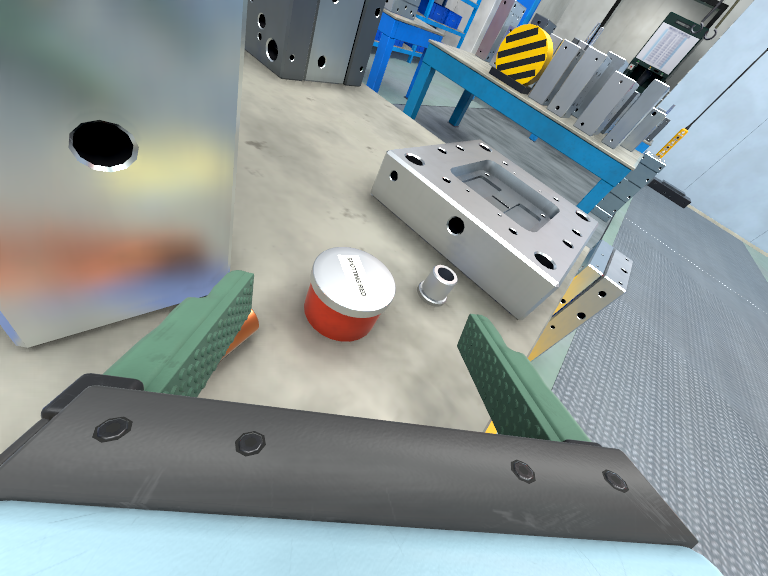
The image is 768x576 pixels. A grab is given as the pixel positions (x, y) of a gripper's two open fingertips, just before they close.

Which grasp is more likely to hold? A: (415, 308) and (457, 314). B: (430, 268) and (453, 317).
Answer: B

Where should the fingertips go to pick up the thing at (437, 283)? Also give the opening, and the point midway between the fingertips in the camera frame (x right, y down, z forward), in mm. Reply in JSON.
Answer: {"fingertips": [[414, 278], [452, 305]], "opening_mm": 51, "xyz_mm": [55, 5, 356]}

